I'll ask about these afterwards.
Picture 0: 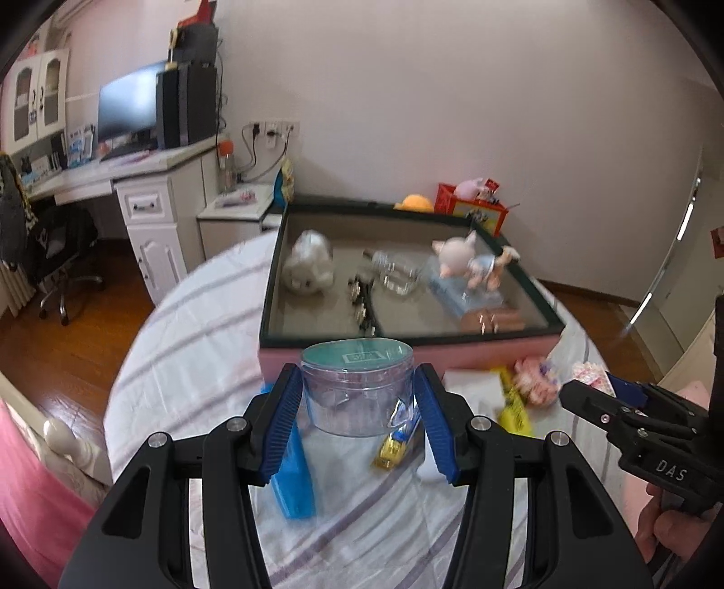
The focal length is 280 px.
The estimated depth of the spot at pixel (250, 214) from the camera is 1.047 meters.
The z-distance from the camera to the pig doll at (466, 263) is 0.270 meters.
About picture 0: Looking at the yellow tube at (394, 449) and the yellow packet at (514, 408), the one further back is the yellow packet.
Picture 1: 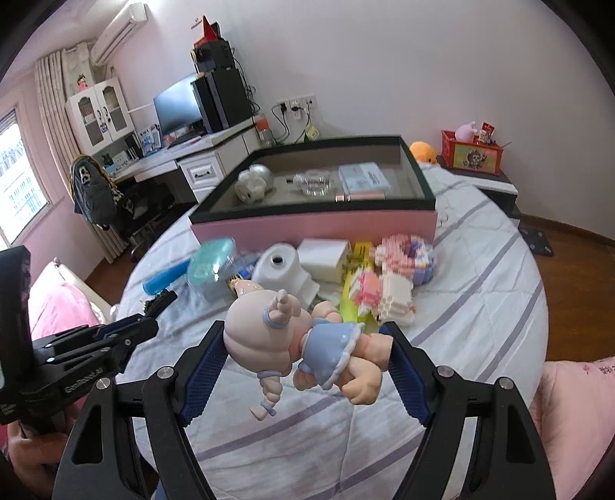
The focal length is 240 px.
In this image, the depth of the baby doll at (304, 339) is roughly 0.099 meters.
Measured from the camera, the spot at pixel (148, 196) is 1.545 meters away.
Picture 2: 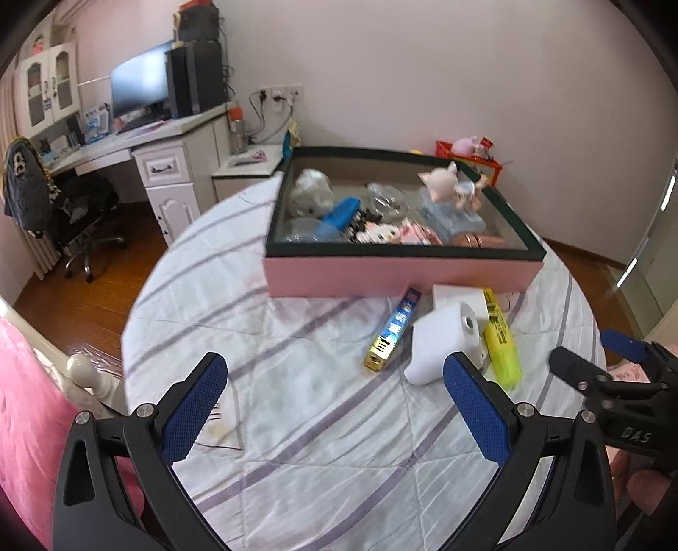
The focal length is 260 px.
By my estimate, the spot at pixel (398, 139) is 1.234 meters from the camera.
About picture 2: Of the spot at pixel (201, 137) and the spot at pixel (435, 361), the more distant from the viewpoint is the spot at pixel (201, 137).
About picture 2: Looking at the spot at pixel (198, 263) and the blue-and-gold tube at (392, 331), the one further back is the spot at pixel (198, 263).
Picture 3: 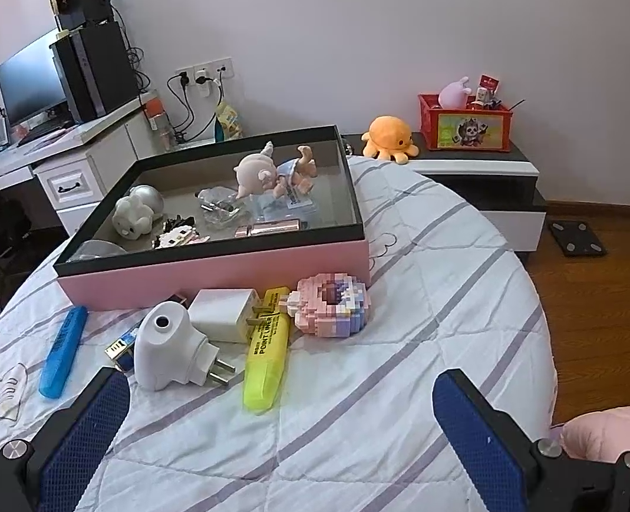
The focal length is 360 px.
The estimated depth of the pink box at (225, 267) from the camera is 0.273 meters.
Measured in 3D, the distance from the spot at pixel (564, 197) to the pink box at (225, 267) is 1.798 meters.
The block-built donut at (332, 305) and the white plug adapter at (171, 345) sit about 0.110 meters from each other.
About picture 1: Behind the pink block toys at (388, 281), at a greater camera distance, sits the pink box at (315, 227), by 0.064 meters.
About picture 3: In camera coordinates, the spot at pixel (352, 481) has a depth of 0.166 meters.
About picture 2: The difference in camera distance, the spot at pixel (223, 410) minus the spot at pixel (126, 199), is -1.442 meters.
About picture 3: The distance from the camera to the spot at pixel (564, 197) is 1.468 meters.
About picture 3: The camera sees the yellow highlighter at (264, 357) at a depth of 0.230 meters.
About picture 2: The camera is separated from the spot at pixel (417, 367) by 0.169 meters.
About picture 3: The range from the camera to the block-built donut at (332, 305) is 0.246 meters.
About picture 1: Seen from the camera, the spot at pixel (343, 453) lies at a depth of 0.111 meters.
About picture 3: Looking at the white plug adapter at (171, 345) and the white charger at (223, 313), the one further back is the white charger.
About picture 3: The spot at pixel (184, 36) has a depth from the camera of 1.221 meters.
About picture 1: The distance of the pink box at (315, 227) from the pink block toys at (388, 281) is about 0.097 meters.
